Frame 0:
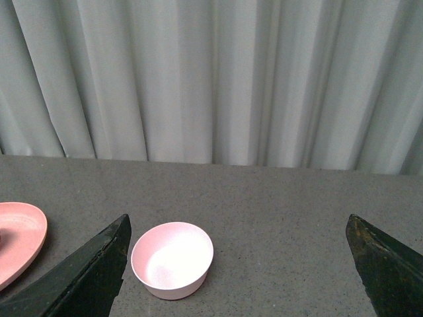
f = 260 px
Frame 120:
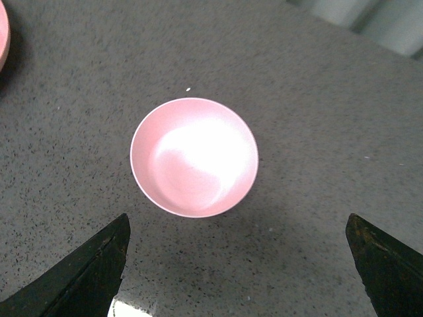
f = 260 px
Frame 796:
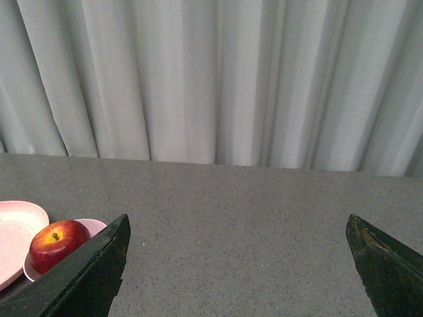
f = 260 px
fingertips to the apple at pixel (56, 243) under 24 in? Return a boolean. True
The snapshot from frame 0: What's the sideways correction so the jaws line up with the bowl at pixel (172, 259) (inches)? Left: 2.9 in.
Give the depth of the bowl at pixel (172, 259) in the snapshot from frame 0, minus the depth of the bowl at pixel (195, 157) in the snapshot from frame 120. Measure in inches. 5.5 in.
